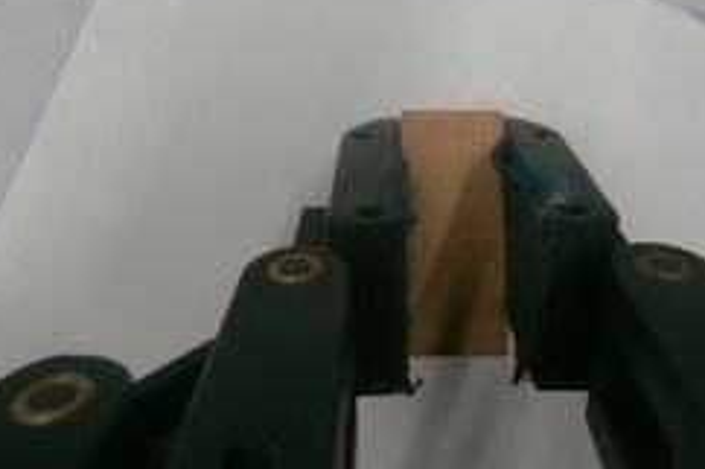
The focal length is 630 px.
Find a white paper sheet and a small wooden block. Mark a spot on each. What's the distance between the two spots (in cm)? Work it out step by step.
White paper sheet: pixel (295, 18), depth ≈ 11.7 cm
Small wooden block: pixel (450, 138), depth ≈ 10.1 cm
Gap in the image plane ≈ 3.7 cm
Depth gap = 11.7 - 10.1 = 1.6 cm
Distance = √(gap in the image plane² + depth gap²) = √(3.7² + 1.6²) = 4.0 cm
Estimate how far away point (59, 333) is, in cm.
11.1
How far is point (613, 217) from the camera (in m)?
0.08
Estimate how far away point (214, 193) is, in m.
0.11
